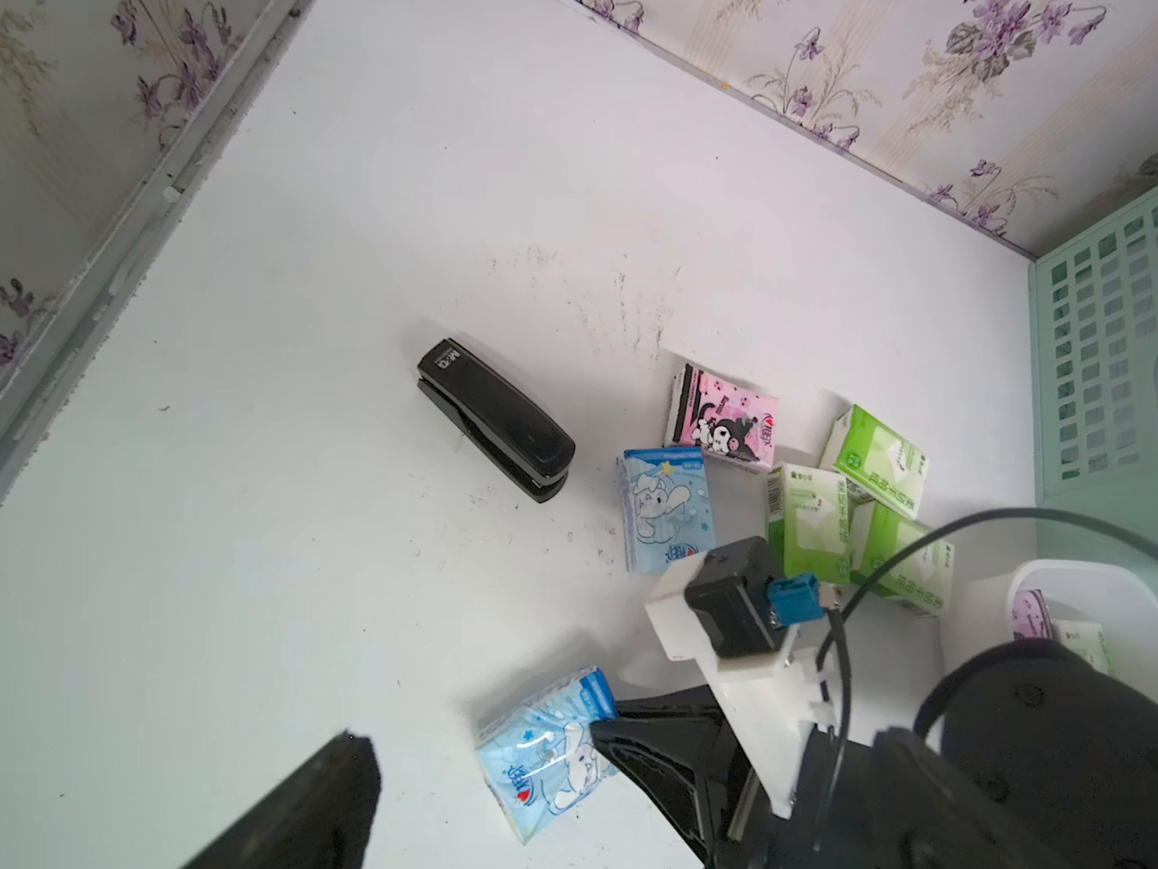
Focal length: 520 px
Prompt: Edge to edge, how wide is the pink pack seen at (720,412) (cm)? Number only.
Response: 5.1

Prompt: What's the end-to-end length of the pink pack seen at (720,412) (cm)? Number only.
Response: 7.4

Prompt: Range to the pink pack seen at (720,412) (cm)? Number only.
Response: 35.4

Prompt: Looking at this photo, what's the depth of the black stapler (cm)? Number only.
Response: 29.2

